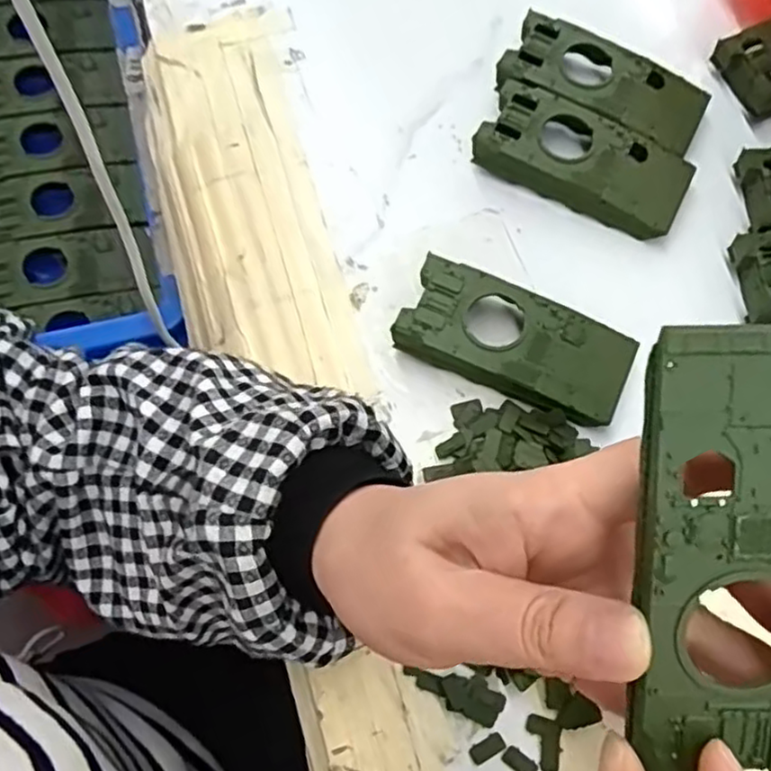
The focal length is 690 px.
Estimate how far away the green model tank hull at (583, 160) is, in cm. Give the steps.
Edges: (481, 125), (678, 211)
Actual size ≈ 10.7 cm
Size in the image = sqrt((678 - 481)^2 + (211 - 125)^2) = 215 px
Distance from the camera = focal length * actual size / size in the image = 690 * 10.7 / 215 = 34.3 cm
